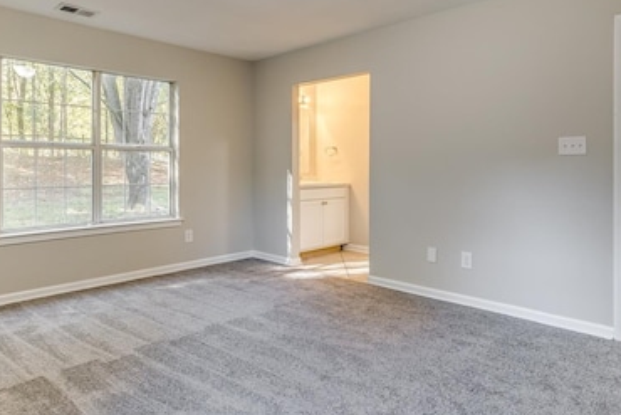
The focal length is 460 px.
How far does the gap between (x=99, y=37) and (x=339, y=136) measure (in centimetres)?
332

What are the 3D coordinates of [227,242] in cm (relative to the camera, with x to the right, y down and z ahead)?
(-97, 39, 550)

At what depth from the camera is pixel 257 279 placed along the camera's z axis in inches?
181

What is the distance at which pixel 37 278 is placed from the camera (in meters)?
4.02

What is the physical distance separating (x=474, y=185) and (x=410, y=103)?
0.92 meters

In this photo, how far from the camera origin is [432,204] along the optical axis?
12.9ft

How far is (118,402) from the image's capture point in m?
2.29

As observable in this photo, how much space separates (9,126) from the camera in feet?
12.5

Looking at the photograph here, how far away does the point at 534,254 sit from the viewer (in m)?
3.38

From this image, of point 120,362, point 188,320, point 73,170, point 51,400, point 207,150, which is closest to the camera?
point 51,400

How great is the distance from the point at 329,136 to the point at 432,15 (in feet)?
9.70

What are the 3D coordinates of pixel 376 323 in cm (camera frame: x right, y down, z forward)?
(47, 80, 336)

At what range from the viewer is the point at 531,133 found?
3320mm

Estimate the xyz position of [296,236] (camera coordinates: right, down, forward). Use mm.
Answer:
(-165, 305, 5362)

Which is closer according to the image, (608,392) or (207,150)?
(608,392)

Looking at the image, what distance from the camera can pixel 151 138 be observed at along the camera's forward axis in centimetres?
479

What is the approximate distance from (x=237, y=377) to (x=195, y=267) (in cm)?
274

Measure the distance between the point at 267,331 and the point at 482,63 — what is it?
8.40 ft

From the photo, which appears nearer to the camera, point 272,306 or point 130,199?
point 272,306

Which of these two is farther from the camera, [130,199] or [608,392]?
[130,199]

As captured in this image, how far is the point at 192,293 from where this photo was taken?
4.14 meters

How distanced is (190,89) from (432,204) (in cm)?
285

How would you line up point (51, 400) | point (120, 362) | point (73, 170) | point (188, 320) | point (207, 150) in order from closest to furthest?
1. point (51, 400)
2. point (120, 362)
3. point (188, 320)
4. point (73, 170)
5. point (207, 150)
